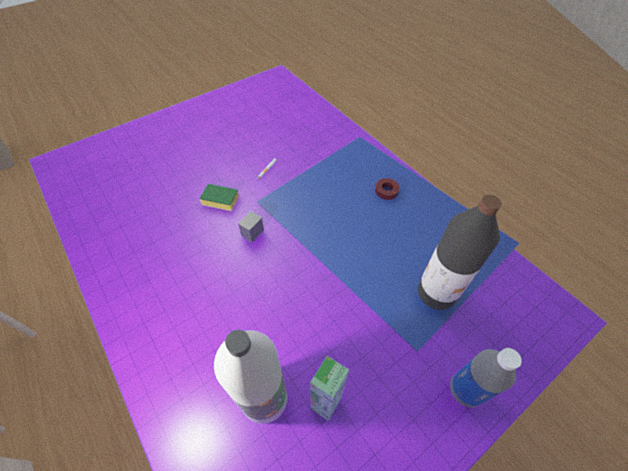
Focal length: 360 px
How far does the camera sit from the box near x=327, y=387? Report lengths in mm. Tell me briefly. 530 mm from the camera.
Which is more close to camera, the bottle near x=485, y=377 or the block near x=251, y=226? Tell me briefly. That's the bottle.
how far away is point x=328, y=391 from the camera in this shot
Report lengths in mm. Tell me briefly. Point x=328, y=391 sits about 527 mm away.
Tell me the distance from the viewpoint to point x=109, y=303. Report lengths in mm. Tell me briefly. The camera is 812 mm from point x=109, y=303.
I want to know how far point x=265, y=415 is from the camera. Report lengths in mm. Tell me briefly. The depth is 618 mm.
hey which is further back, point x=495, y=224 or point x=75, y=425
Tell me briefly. It's point x=75, y=425.
